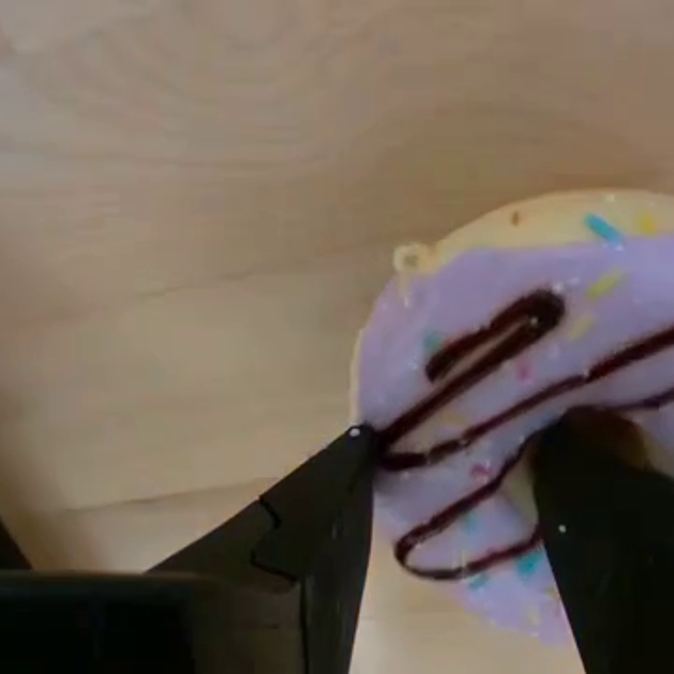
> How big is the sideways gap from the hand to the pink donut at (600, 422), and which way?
Right: 2.4 cm
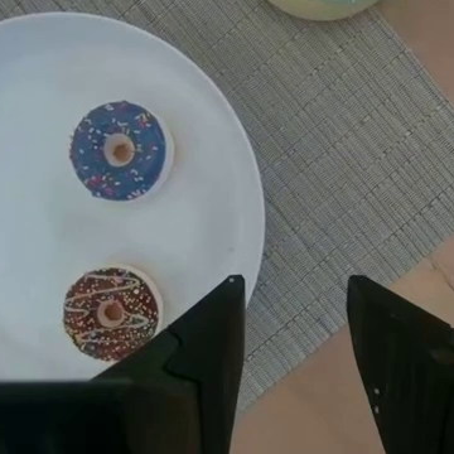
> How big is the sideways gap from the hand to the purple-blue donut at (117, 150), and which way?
Left: 8.0 cm
